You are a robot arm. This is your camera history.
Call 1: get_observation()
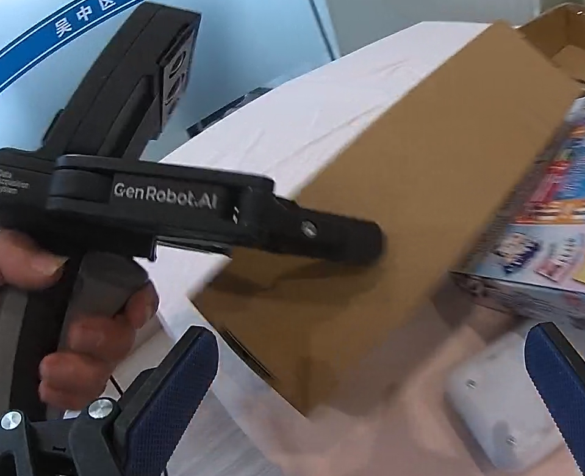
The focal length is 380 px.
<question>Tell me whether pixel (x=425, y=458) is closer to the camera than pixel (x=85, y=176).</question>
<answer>no</answer>
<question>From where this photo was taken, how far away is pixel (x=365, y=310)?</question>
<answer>16.1 cm</answer>
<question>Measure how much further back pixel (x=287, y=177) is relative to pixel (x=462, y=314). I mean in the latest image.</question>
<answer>22.6 cm</answer>
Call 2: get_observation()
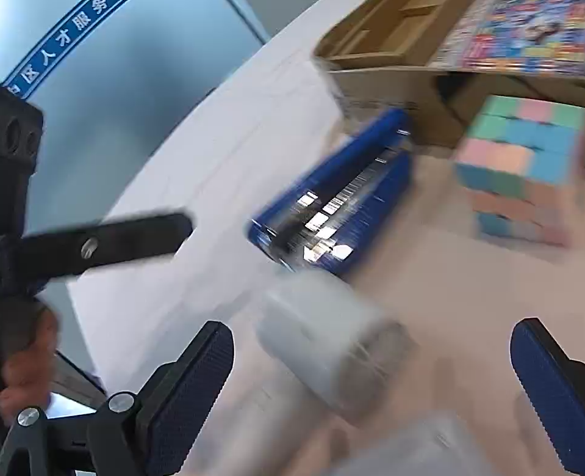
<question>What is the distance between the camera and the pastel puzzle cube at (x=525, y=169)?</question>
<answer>16.5 cm</answer>
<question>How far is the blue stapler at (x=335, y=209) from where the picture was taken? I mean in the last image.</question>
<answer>27.6 cm</answer>
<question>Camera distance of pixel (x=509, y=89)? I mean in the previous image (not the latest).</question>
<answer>17.9 cm</answer>
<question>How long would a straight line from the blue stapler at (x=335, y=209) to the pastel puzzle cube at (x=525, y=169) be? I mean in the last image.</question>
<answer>14.3 cm</answer>
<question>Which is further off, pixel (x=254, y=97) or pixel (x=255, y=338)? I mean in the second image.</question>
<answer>pixel (x=254, y=97)</answer>
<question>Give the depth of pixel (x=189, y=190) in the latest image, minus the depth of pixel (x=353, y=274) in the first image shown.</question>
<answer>36.8 cm</answer>
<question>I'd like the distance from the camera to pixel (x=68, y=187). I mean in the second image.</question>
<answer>145.0 cm</answer>
